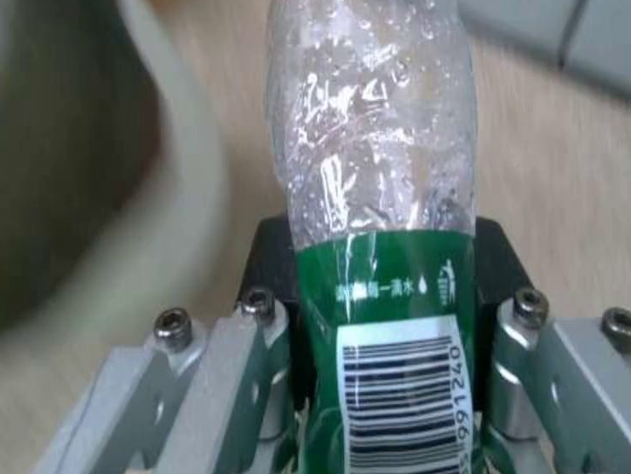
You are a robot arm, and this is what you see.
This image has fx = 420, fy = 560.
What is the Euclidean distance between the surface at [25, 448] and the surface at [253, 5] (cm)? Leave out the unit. 57.6
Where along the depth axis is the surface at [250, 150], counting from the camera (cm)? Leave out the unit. 59.3
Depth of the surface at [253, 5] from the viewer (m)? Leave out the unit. 0.712
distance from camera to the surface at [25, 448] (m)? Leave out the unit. 0.487
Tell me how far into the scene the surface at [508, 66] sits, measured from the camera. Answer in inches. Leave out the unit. 21.6
